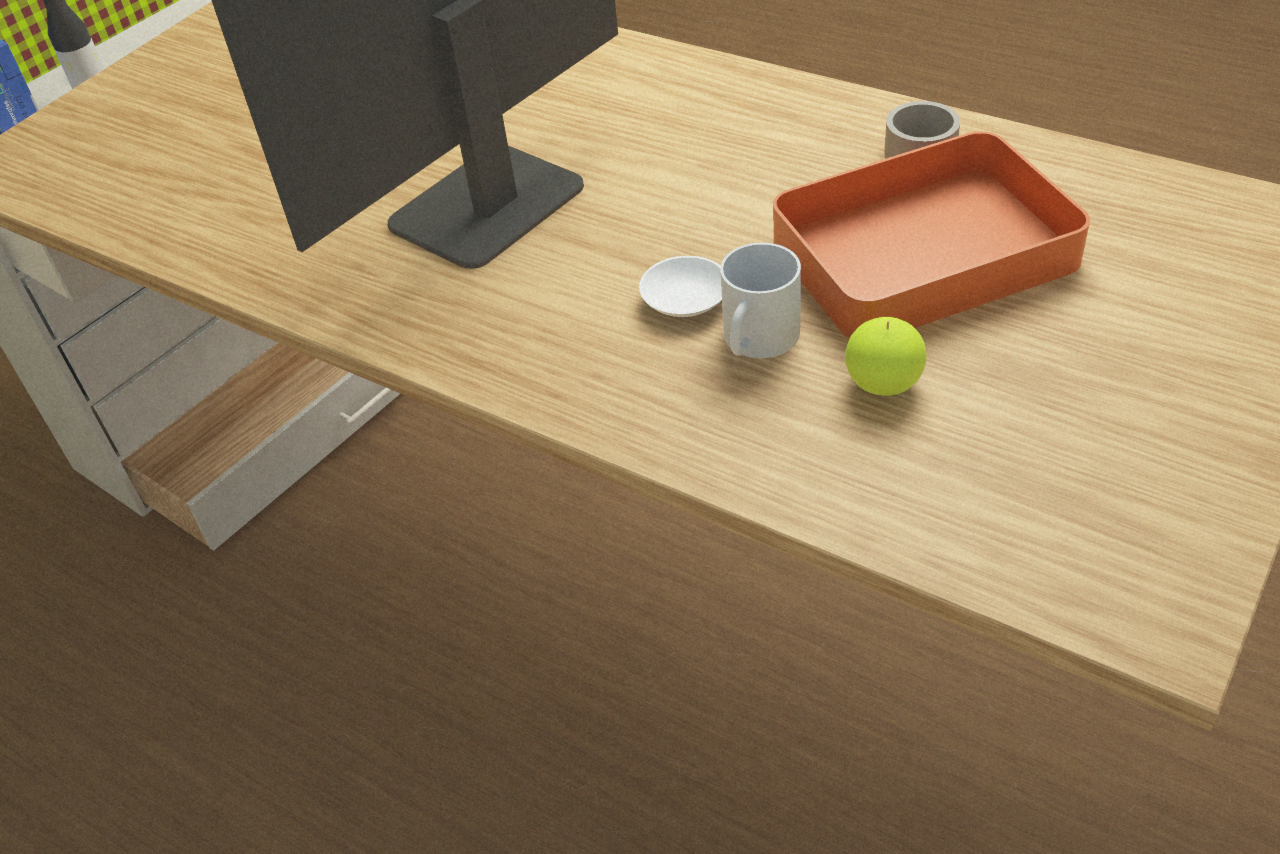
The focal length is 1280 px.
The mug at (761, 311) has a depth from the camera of 4 feet.
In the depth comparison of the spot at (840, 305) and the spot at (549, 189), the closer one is the spot at (840, 305).
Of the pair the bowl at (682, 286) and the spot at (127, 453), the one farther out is the spot at (127, 453).
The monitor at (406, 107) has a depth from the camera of 5 feet.
